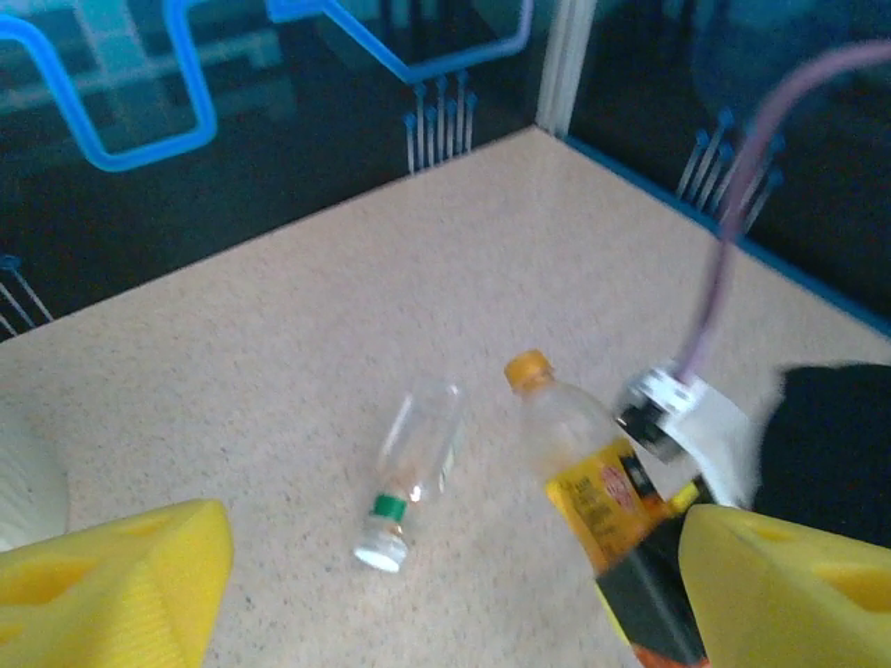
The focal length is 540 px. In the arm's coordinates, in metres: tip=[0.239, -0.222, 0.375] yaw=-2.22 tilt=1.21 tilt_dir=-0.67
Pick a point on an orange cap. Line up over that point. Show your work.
Orange cap: at (528, 370)
Spot straight below the gripper: below the picture
Error right in the picture ≈ 0.060 m
Error up in the picture ≈ 0.190 m
Picture right, in the arm's axes = (cos(yaw), sin(yaw)) = (cos(-2.22), sin(-2.22)) = (-0.605, -0.797)
Picture up, in the arm's axes = (-sin(yaw), cos(yaw)) = (0.797, -0.605)
Move = error right · picture right + error up · picture up = 0.060 · (-0.605, -0.797) + 0.190 · (0.797, -0.605) = (0.115, -0.163) m
New position = tip + move = (0.239, -0.222) + (0.115, -0.163) = (0.354, -0.385) m
Length of the move = √(0.115² + (-0.163)²) = 0.199 m
Lined up before the move (within 0.02 m)? 0.199 ≥ 0.02, so no
